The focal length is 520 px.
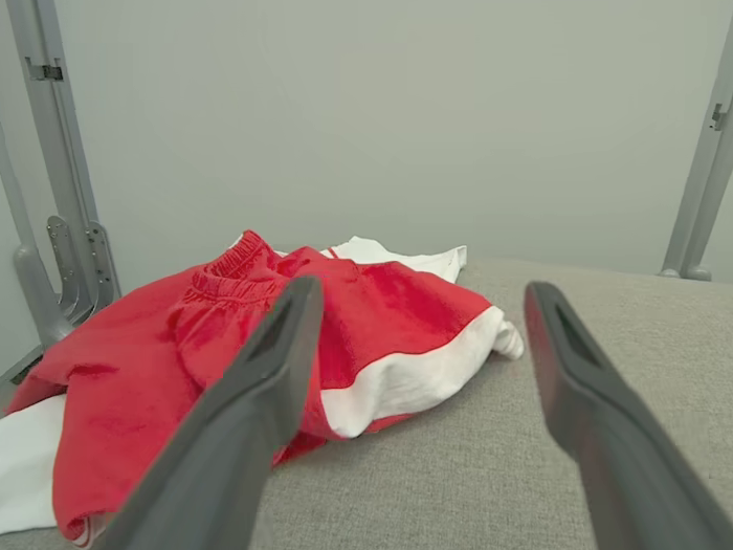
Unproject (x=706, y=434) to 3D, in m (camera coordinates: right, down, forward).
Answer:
(0.197, 0.093, 0.280)

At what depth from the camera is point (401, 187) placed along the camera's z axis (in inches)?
29.97

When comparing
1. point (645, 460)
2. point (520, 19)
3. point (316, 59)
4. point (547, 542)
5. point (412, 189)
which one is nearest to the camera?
point (645, 460)

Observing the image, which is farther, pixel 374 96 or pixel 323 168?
pixel 323 168

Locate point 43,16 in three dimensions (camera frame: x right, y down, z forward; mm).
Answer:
(-447, -359, 722)

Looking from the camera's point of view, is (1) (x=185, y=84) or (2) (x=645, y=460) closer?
(2) (x=645, y=460)

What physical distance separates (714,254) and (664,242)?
8.5cm

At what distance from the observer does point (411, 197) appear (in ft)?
2.510

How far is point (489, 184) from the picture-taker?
2.425 ft

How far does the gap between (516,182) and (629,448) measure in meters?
0.709

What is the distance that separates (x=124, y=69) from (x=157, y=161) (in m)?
0.136

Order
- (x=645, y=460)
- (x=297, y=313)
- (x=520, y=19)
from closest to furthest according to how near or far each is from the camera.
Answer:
(x=645, y=460) → (x=297, y=313) → (x=520, y=19)

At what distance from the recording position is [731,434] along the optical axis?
0.913 feet

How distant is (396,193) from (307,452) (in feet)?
1.770

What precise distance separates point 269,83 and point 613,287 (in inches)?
21.00

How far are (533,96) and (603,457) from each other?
0.692 metres

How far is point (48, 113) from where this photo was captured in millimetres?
757

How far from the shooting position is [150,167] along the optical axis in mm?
809

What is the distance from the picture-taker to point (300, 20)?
0.680 metres

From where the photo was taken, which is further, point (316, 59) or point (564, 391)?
point (316, 59)

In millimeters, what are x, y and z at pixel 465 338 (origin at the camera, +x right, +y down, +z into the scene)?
(60, 38, 304)

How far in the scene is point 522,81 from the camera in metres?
0.669

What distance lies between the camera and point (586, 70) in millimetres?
651
